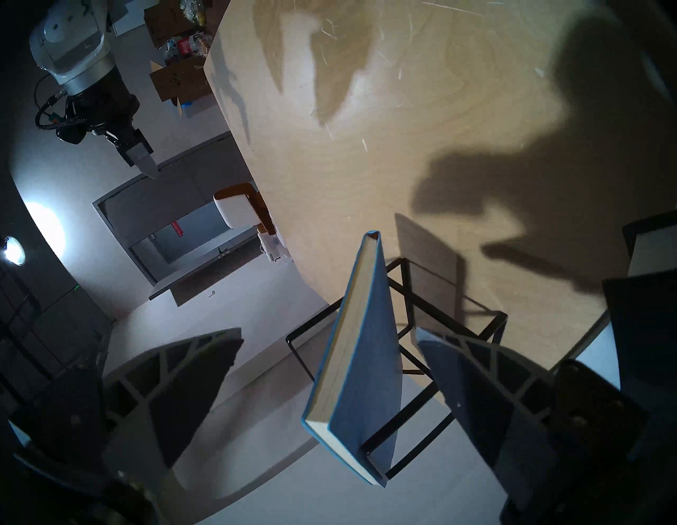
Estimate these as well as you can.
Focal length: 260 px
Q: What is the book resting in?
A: A black wire-frame rack
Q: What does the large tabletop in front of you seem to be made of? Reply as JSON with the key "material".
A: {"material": "wood"}
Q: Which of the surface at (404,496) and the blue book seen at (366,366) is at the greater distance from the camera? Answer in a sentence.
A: Comparing how far the surface at (404,496) and the blue book seen at (366,366) are from the camera, the farther is the surface at (404,496).
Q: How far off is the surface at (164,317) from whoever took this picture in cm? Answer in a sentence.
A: Relative to the camera, the surface at (164,317) sits at a depth of 302.5 cm.
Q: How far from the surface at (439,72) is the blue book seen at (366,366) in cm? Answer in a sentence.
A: The estimated distance from the surface at (439,72) to the blue book seen at (366,366) is 17.3 cm.
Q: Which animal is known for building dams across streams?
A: The beaver
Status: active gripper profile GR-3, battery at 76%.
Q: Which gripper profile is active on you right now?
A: GR-3
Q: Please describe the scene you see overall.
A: A blue book stands in a black wire rack at the edge of a light wooden table, between the two dark fingers of my gripper. Shadows fall across the tabletop. In the background there is another robot arm, a chair, some cardboard boxes and a bright light.
